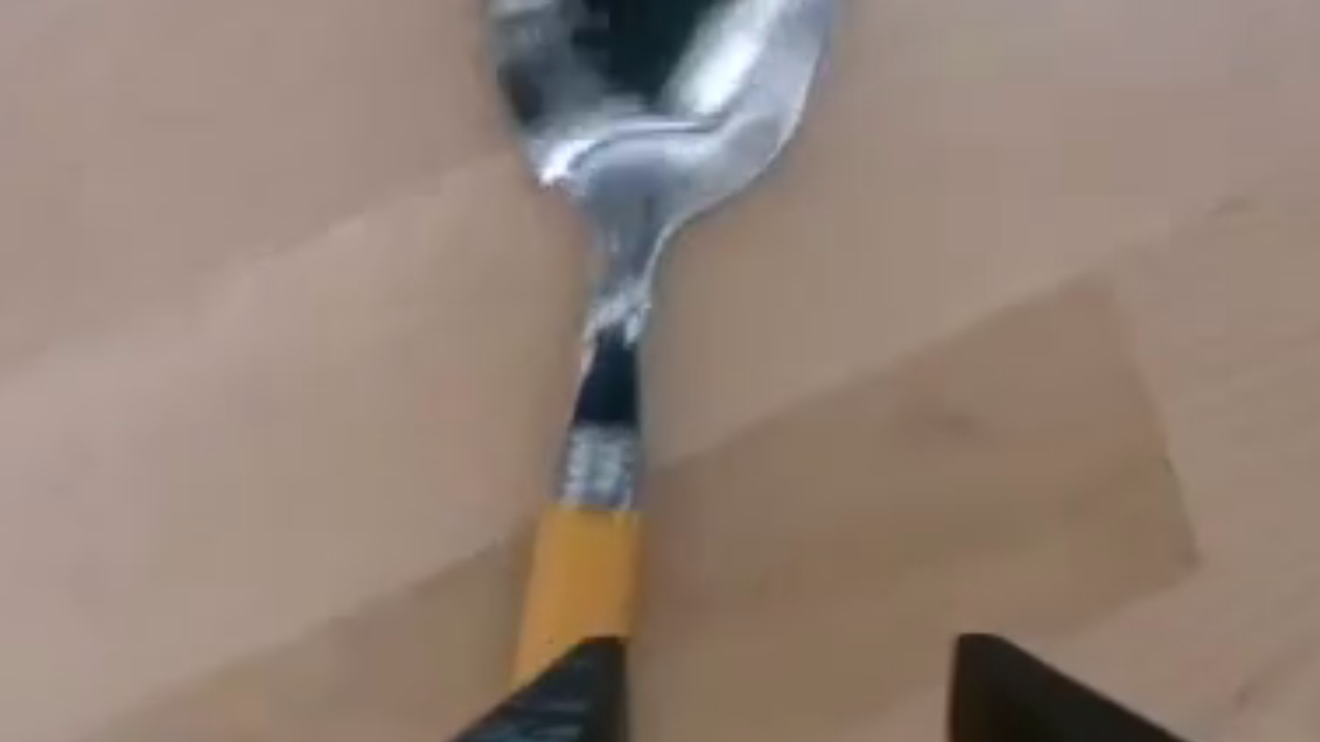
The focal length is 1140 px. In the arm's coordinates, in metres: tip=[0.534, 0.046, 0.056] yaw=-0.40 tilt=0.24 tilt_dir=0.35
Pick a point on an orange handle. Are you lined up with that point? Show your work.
Orange handle: at (582, 540)
Where the gripper would land: (686, 571)
Gap right in the image ≈ -0.015 m
Gap up in the image ≈ 0.007 m
Image right, in the arm's axes = (cos(yaw), sin(yaw)) = (cos(-0.40), sin(-0.40)) = (0.921, -0.389)
Image up, in the arm's axes = (-sin(yaw), cos(yaw)) = (0.389, 0.921)
Move = gap right * image right + gap up * image up = -0.015 * (0.921, -0.389) + 0.007 * (0.389, 0.921) = (-0.011, 0.012) m
Goal = tip + move = (0.534, 0.046) + (-0.011, 0.012) = (0.523, 0.058) m
Distance to move = sqrt((-0.011)^2 + 0.012^2) = 0.016 m
Lined up (within 0.02 m)? 0.016 < 0.02, so yes
